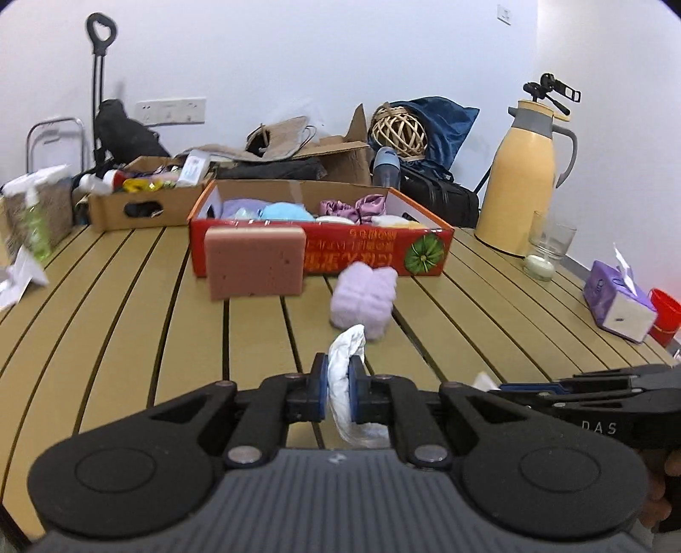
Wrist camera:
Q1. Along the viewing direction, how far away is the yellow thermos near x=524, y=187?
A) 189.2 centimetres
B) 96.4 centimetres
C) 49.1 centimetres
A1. C

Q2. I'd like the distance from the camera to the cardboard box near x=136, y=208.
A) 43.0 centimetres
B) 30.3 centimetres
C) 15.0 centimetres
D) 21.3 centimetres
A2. A

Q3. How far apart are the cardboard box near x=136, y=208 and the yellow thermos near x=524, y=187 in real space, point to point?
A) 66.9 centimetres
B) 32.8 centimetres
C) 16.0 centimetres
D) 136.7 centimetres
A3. A

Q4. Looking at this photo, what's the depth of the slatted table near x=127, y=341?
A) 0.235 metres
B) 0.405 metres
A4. A

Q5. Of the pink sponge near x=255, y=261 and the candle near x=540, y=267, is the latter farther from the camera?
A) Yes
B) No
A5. A

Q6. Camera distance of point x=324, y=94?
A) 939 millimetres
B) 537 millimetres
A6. A

